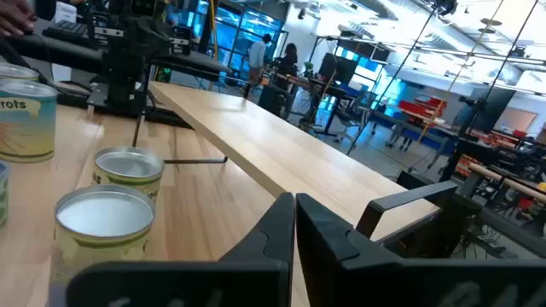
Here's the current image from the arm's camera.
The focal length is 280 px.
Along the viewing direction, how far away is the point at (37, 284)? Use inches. 9.5
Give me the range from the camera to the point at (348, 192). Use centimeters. 27.7
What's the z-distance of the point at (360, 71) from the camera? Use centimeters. 442.1
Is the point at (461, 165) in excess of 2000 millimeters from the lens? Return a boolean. true
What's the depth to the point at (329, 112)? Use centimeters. 448.2
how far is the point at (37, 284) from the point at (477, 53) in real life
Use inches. 207.9
